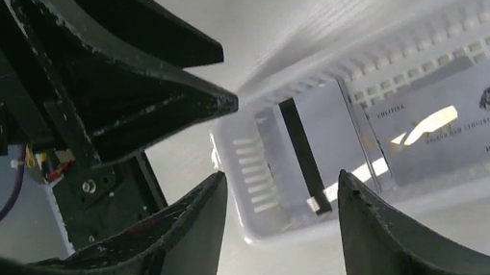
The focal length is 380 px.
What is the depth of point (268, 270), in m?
0.29
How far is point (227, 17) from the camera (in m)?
0.31
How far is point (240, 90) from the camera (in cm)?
30.4
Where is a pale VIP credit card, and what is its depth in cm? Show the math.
Pixel: (447, 126)
Opposite edges: (438, 81), (469, 164)
Size in the image = √((469 − 438)² + (164 − 81)²) = 89 px
Real size ≈ 5.4 cm
Depth = focal length × real size / size in the image = 380 × 5.4 / 89 = 23.1 cm
